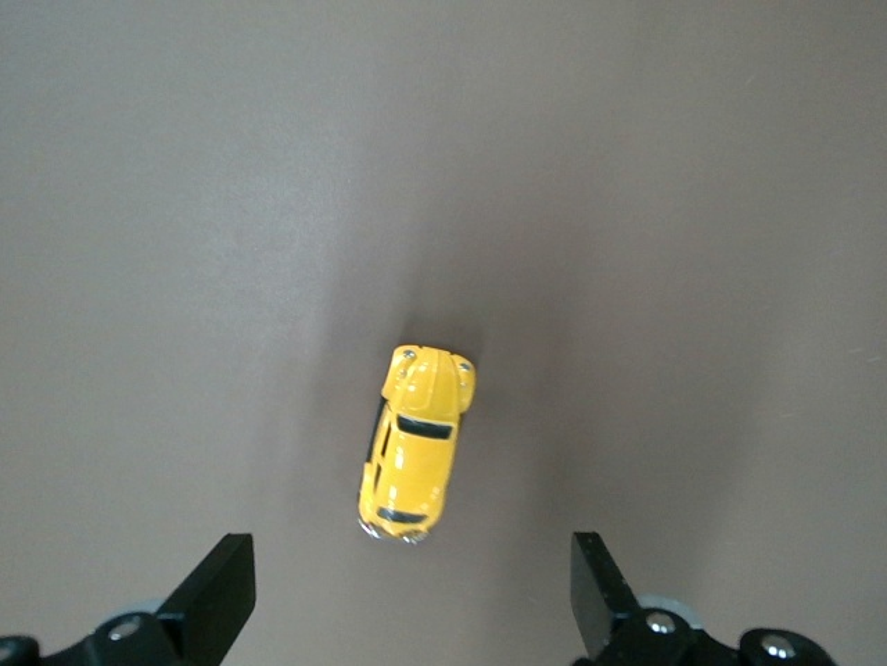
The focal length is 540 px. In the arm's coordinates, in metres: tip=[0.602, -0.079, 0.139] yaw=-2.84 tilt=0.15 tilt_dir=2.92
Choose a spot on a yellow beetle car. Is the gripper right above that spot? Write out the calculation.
Yellow beetle car: at (430, 382)
Spot straight below the gripper: (398, 423)
Gap right in the picture ~ 0.018 m
Gap up in the picture ~ 0.020 m
Picture right, in the arm's axes = (cos(yaw), sin(yaw)) = (cos(-2.84), sin(-2.84)) = (-0.955, -0.297)
Picture up, in the arm's axes = (-sin(yaw), cos(yaw)) = (0.297, -0.955)
Move = gap right * picture right + gap up * picture up = 0.018 * (-0.955, -0.297) + 0.020 * (0.297, -0.955) = (-0.011, -0.024) m
Goal = tip + move = (0.602, -0.079) + (-0.011, -0.024) = (0.591, -0.103) m
Length of the move = sqrt((-0.011)**2 + (-0.024)**2) = 0.026 m
Lined up (within 0.02 m)? 0.026 >= 0.02, so no
